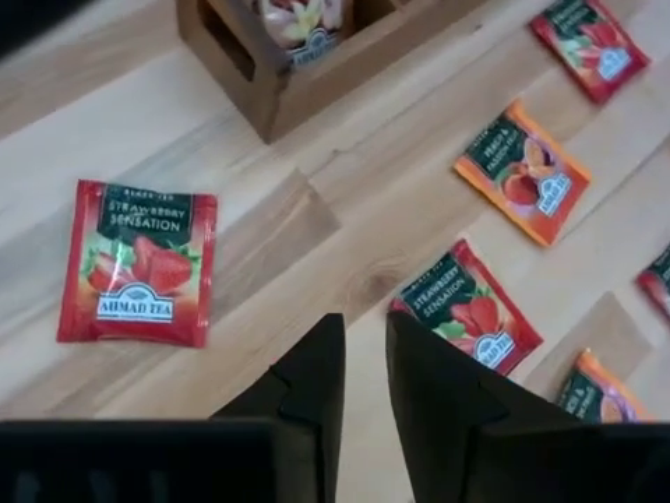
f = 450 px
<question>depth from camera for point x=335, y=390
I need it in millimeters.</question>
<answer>75 mm</answer>
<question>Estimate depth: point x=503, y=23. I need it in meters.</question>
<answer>0.298 m</answer>
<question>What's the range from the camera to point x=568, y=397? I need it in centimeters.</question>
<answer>25.9 cm</answer>
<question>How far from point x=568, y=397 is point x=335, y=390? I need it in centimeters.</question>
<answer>23.5 cm</answer>
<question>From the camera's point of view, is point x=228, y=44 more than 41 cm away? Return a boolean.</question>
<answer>False</answer>
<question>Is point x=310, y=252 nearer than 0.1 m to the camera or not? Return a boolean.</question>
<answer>False</answer>
